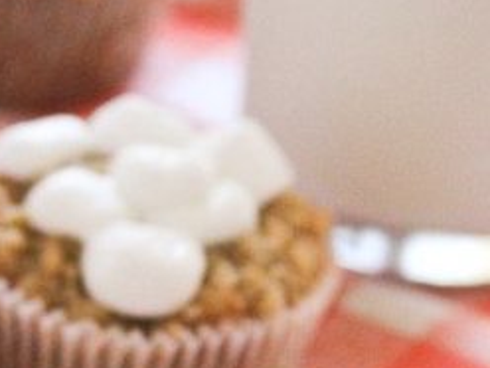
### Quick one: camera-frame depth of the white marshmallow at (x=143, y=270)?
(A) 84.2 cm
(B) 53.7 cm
B

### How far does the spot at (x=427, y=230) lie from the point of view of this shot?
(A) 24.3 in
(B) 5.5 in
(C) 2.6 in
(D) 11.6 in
A

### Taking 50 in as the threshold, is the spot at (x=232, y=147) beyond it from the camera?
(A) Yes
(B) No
B

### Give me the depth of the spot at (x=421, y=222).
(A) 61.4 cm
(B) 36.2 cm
A

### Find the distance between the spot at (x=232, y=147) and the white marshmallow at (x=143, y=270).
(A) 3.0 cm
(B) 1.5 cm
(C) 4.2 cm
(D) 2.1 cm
C

